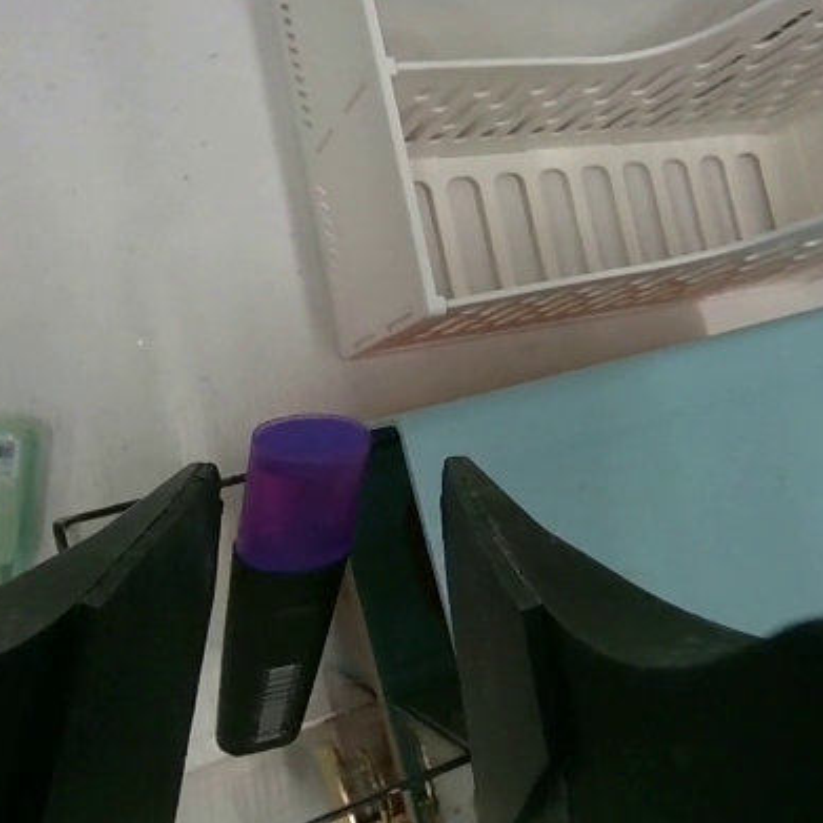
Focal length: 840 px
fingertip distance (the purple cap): 24 millimeters
